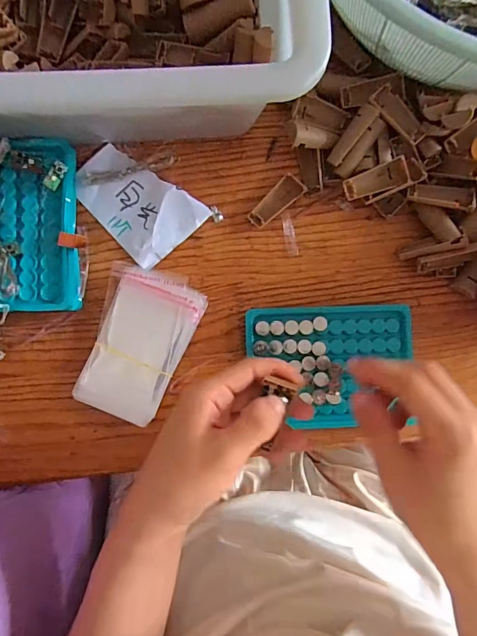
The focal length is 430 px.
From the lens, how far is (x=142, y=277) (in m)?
0.330

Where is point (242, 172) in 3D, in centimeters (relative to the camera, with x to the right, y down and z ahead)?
(0.4, -12.0, 35.2)

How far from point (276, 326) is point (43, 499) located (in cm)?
23.0

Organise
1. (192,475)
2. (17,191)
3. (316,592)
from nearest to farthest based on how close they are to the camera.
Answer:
1. (192,475)
2. (316,592)
3. (17,191)

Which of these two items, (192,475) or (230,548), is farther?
(230,548)

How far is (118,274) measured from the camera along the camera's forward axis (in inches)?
13.01

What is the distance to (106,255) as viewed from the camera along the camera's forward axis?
0.343m

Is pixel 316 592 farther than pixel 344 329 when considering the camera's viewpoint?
No

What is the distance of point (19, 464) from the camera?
33.3 centimetres

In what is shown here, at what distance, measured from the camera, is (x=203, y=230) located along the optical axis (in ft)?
1.135

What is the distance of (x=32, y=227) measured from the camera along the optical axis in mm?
320

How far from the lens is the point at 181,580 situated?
1.048ft

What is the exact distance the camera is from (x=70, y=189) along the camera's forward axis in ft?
1.085

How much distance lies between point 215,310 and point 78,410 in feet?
0.439

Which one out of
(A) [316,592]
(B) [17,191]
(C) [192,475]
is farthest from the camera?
(B) [17,191]

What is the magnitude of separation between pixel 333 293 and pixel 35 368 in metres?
0.246

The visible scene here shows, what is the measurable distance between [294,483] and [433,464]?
0.168 meters

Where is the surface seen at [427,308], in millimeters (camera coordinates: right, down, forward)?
(156, -8, 352)

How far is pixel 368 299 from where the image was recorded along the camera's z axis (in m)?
0.351

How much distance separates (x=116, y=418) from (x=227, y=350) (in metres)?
0.101

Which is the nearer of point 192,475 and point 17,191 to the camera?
point 192,475

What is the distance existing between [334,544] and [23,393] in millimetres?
264

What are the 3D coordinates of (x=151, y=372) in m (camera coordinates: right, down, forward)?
(-0.068, 0.042, 0.333)
